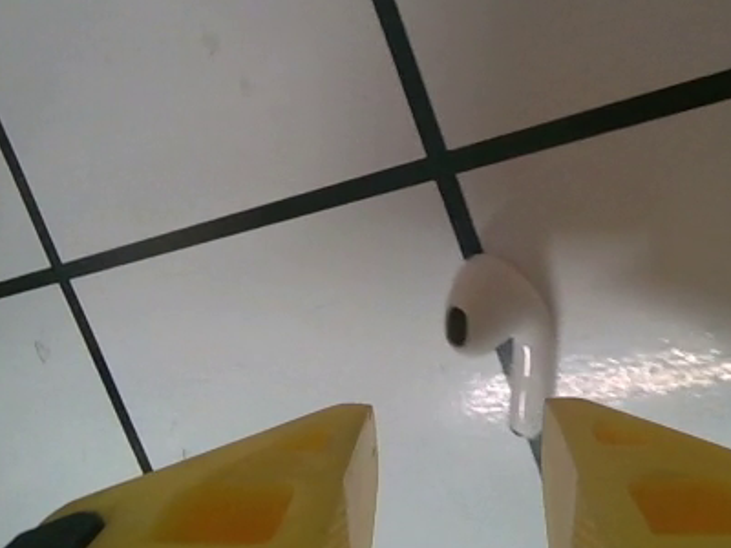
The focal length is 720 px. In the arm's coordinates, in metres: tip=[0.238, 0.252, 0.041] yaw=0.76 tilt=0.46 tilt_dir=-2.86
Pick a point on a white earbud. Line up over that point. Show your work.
White earbud: pixel (494, 305)
Spot straight below the gripper: (526, 343)
Error right in the image ≈ -0.003 m
Error up in the image ≈ 0.008 m
Image right, in the arm's axes = (cos(yaw), sin(yaw)) = (cos(0.76), sin(0.76)) = (0.725, 0.689)
Image up, in the arm's axes = (-sin(yaw), cos(yaw)) = (-0.689, 0.725)
Move = error right · image right + error up · image up = -0.003 · (0.725, 0.689) + 0.008 · (-0.689, 0.725) = (-0.008, 0.004) m
New position = tip + move = (0.238, 0.252) + (-0.008, 0.004) = (0.230, 0.256) m
Length of the move = √((-0.008)² + 0.004²) = 0.009 m
Lined up before moving (within 0.02 m)? 0.009 < 0.02, so yes
